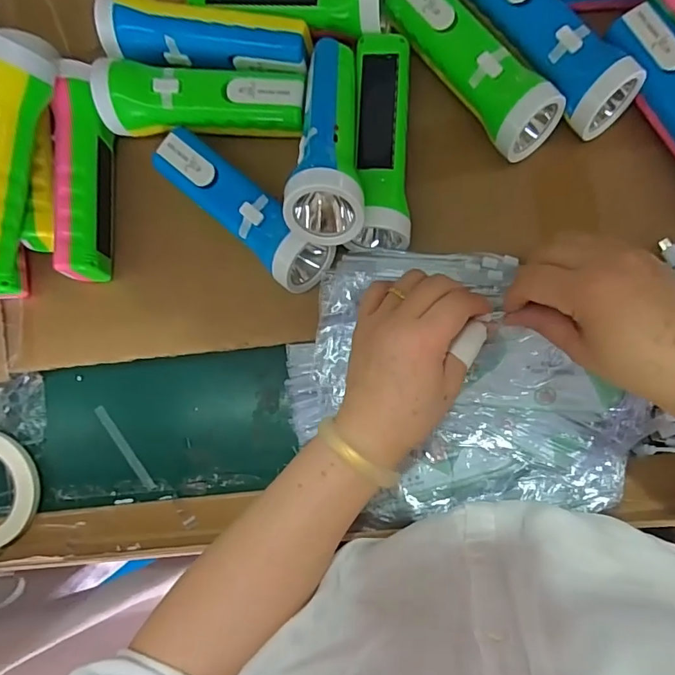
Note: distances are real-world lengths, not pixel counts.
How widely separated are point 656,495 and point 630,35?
1.149 ft

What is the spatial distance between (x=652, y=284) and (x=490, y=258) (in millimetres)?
126

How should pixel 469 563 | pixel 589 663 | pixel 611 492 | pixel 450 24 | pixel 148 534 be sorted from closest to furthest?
1. pixel 589 663
2. pixel 469 563
3. pixel 611 492
4. pixel 450 24
5. pixel 148 534

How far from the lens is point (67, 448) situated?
1.536ft

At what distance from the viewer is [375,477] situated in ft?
0.97

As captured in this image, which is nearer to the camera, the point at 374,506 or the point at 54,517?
the point at 374,506

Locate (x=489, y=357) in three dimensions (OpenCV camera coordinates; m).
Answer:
(0.116, 0.017, 0.342)

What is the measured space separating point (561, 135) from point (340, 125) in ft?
0.57

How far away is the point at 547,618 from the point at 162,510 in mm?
348

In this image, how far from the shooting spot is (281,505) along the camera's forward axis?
11.64 inches

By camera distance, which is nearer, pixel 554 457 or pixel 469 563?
pixel 469 563

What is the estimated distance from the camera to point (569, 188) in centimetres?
37.2

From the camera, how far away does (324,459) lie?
29.8 centimetres

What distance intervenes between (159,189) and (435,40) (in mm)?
264

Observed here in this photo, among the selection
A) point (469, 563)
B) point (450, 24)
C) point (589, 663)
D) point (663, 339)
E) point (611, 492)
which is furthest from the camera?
point (450, 24)

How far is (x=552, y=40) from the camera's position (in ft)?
1.16

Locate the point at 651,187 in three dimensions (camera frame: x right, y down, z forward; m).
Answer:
(0.244, -0.113, 0.352)

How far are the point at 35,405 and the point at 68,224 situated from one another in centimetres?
17.5

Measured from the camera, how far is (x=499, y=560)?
0.27 metres

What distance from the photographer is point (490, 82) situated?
1.181 ft

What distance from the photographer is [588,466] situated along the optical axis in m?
0.34

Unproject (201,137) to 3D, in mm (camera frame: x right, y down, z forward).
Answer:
(-105, -157, 429)
